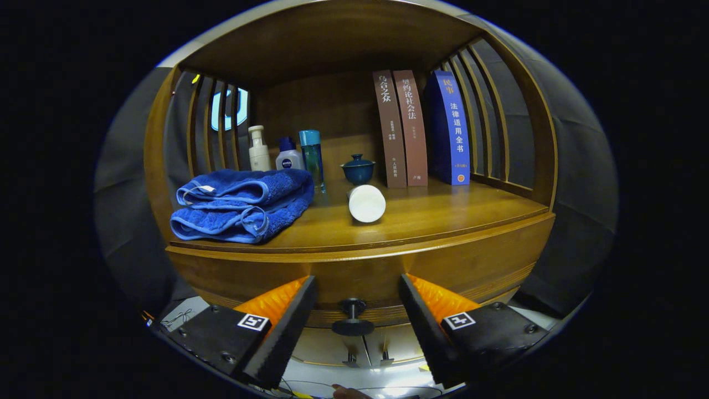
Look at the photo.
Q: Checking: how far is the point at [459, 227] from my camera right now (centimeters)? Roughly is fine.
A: Around 14cm.
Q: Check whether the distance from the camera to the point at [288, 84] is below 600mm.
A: Yes.
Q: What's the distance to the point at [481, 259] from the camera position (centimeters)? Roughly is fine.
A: Around 13cm.
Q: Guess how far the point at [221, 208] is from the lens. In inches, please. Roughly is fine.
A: Around 6in.
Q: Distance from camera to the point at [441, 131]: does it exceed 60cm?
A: No.
